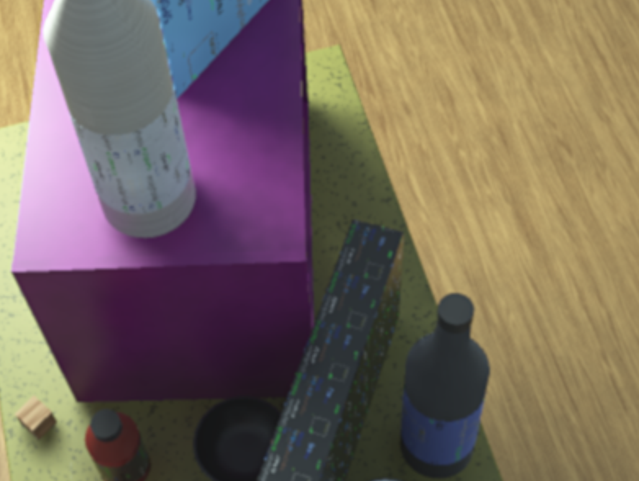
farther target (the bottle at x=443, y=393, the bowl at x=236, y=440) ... the bowl
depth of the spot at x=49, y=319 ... 44.7 inches
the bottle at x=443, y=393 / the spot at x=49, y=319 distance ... 14.9 inches
